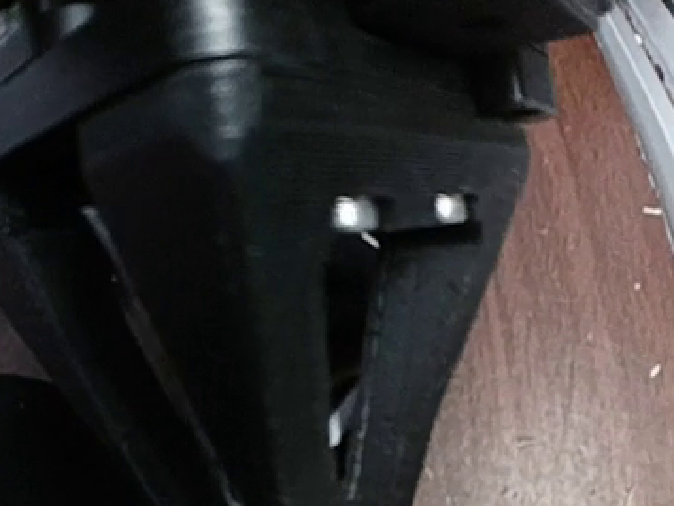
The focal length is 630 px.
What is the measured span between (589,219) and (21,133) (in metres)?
0.15

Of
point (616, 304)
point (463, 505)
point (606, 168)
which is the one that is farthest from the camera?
point (606, 168)

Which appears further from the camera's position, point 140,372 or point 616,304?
point 616,304

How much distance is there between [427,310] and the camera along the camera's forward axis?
0.289ft

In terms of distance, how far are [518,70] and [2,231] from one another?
70mm

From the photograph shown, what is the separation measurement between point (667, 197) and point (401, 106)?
5.97 inches

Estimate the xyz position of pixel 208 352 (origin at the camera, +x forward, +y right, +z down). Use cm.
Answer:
(5.8, -1.2, 0.9)

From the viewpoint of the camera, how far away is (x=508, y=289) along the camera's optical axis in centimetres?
15.4

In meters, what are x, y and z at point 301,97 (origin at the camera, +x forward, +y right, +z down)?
(0.052, -0.003, -0.013)

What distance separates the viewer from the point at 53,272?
7.7 cm

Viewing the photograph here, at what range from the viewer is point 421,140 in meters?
0.07

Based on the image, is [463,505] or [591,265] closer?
[463,505]

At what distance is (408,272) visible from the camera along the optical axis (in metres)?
0.09

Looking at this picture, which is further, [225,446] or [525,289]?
[525,289]

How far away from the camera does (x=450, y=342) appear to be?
0.287 ft

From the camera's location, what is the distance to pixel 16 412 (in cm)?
11.5

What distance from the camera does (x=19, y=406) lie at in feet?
0.38

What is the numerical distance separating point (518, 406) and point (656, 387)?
36mm

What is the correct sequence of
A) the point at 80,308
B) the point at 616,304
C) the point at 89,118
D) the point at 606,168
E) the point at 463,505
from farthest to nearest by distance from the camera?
the point at 606,168
the point at 616,304
the point at 463,505
the point at 80,308
the point at 89,118

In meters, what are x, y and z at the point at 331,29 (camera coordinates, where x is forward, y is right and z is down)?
(0.057, 0.000, -0.021)

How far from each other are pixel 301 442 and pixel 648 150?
0.593 feet

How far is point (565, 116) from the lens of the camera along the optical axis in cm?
20.6
